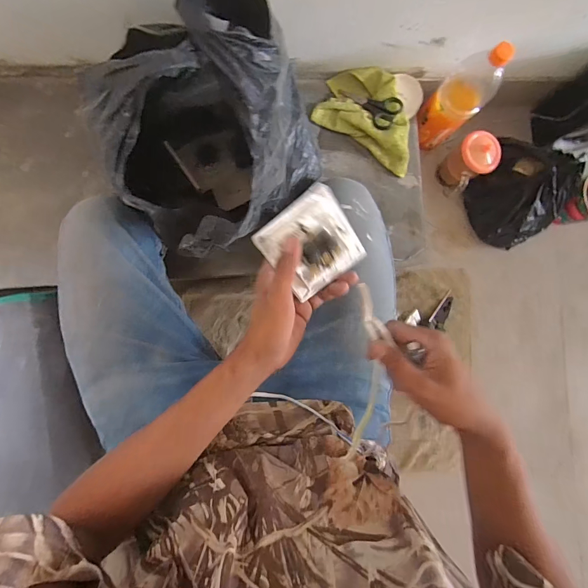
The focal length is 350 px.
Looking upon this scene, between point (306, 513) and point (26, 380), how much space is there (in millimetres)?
469

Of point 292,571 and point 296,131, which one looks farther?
point 296,131

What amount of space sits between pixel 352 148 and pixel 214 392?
540mm

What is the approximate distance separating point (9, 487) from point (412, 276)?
2.679ft

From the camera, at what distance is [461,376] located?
2.560 ft

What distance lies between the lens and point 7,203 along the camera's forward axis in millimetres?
615

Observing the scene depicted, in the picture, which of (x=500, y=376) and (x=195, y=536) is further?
(x=500, y=376)

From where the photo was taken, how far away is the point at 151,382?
44.1 cm

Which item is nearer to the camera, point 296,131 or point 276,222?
point 276,222

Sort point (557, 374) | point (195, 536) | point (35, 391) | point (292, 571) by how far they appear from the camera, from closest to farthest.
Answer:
1. point (292, 571)
2. point (195, 536)
3. point (35, 391)
4. point (557, 374)

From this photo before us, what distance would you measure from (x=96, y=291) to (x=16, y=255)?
0.918 ft

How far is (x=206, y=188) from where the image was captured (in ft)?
2.07

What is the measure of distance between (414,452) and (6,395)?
76.0 cm

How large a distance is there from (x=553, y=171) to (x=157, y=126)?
28.51 inches

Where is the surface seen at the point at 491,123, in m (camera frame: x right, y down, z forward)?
(0.468, -0.404, 0.836)

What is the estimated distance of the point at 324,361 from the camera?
455mm

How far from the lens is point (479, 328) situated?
84.8 centimetres

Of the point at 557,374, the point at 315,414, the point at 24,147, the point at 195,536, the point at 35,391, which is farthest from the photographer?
the point at 557,374

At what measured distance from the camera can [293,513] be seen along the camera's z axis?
0.34 meters

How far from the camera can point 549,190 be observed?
69.3 cm

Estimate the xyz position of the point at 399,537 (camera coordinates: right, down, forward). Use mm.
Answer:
(93, 215, 310)

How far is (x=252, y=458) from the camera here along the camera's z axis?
0.39 m

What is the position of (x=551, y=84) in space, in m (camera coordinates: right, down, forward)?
(0.516, -0.421, 0.707)
